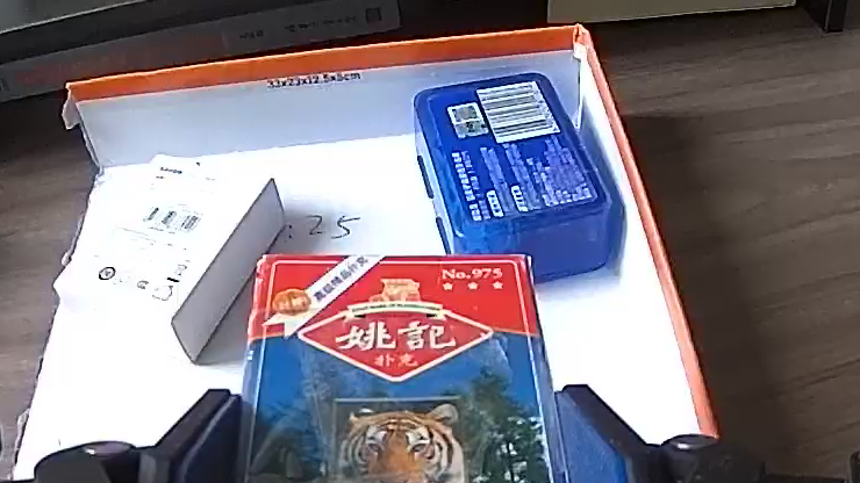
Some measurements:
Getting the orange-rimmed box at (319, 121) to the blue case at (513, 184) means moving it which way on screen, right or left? Right
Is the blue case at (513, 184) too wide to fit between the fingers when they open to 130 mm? No
